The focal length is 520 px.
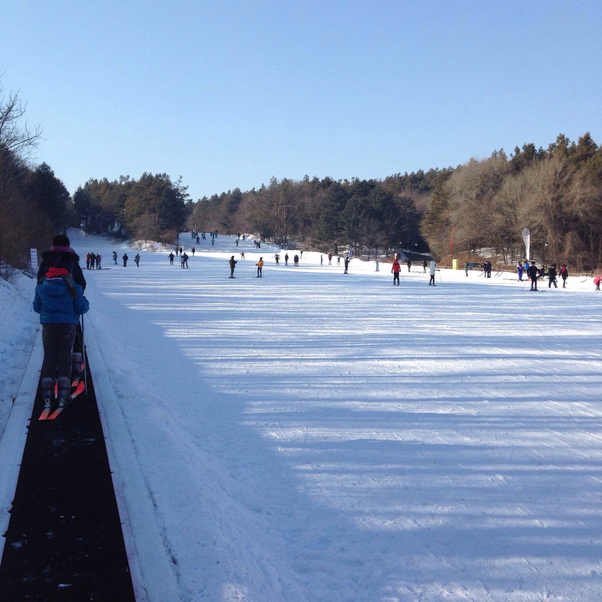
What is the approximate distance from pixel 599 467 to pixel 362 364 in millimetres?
4483

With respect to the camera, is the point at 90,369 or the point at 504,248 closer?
the point at 90,369

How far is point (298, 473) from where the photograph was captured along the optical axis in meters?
4.61

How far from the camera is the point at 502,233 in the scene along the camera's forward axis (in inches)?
2101

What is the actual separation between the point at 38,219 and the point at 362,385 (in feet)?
90.9

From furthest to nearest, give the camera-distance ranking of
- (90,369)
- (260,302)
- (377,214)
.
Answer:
1. (377,214)
2. (260,302)
3. (90,369)

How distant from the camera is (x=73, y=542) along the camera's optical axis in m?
3.14

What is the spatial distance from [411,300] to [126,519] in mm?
17624

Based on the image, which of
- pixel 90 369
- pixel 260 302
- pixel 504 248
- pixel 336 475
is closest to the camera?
pixel 336 475

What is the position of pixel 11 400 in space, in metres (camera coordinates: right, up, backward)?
(-3.19, -1.10, -5.71)

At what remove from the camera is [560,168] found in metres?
46.1

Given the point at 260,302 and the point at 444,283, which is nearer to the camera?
the point at 260,302

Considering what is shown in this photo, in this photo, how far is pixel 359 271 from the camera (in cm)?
4344

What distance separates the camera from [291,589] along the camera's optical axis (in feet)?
9.77

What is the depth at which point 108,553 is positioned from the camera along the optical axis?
304cm

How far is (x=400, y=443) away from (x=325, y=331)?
23.6ft

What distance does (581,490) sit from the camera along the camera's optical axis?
14.1ft

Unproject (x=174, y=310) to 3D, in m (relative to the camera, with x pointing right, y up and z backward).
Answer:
(-4.04, -0.31, -16.48)

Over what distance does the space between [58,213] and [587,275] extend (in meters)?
59.0

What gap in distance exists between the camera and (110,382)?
6559 mm

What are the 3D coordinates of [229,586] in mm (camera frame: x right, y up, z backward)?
(-388, -1553, -2814)

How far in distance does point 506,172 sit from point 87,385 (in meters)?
59.2

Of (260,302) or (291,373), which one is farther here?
(260,302)
